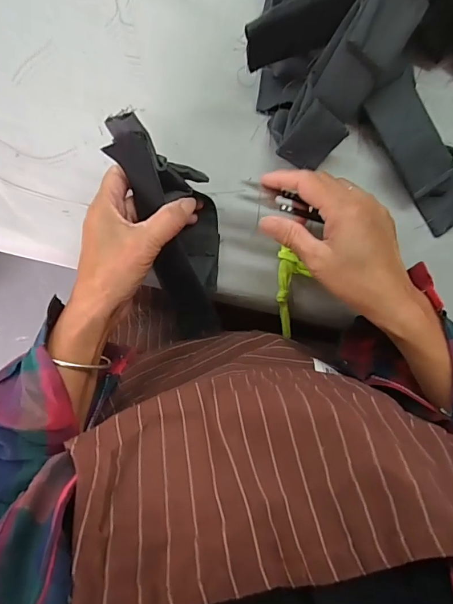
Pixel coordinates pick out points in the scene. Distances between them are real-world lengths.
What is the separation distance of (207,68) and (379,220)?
215 millimetres

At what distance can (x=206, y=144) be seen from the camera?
1.216 feet

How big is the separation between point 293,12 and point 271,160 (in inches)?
4.37

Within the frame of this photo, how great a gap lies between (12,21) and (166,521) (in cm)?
42.4

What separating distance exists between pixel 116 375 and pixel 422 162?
34.1 cm

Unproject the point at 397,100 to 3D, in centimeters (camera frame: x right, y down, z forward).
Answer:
(15.0, -17.7, 34.6)

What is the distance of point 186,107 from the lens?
0.371 meters

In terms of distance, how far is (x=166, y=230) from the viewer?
303mm

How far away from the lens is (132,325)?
43.9 cm

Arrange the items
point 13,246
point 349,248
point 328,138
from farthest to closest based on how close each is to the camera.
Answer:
point 13,246 > point 328,138 > point 349,248

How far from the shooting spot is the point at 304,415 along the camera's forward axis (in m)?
0.202

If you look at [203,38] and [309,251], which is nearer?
[309,251]

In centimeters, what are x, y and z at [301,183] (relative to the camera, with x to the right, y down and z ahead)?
(5.7, -8.9, 30.0)

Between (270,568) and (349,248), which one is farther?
(349,248)

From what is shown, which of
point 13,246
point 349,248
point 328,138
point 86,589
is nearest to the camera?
point 86,589

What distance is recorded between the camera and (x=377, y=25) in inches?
11.95

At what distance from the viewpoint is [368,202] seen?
0.293 m

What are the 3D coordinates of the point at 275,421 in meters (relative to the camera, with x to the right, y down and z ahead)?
(0.025, 0.061, 0.203)

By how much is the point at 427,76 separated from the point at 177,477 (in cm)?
39.7

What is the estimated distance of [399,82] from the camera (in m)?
0.344

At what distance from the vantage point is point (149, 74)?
37.2cm

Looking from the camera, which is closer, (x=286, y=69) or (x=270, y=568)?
(x=270, y=568)

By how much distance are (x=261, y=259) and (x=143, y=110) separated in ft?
0.558
